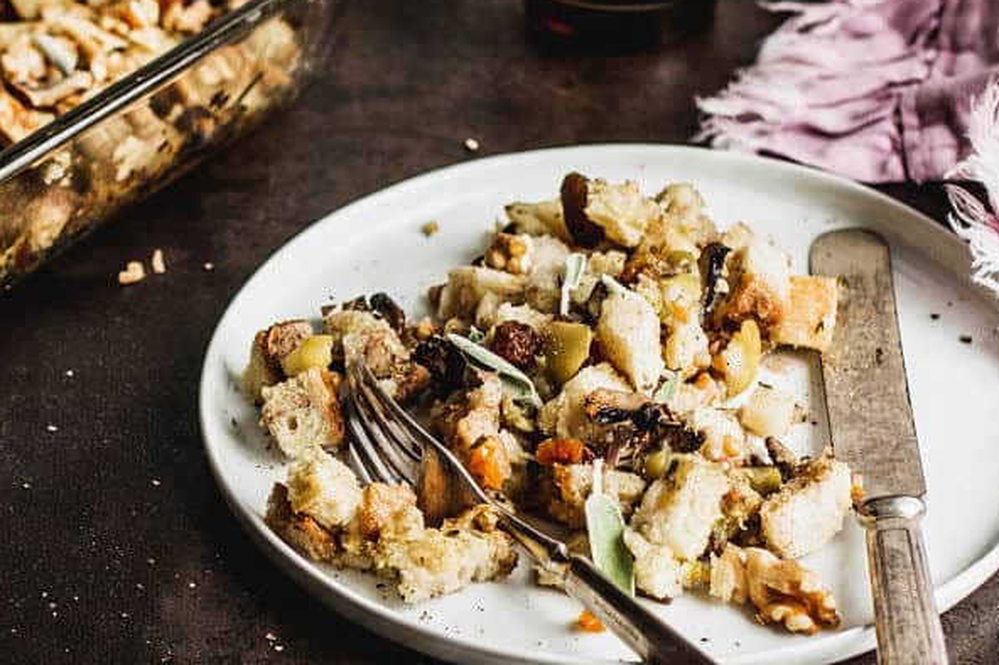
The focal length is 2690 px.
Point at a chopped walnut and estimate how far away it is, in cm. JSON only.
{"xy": [773, 588], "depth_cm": 65.7}
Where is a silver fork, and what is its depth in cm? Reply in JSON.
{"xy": [576, 574], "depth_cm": 64.3}
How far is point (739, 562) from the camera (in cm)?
66.5
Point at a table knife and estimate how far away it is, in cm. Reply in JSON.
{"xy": [891, 503], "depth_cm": 67.4}
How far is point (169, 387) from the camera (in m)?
0.763
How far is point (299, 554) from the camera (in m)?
0.680
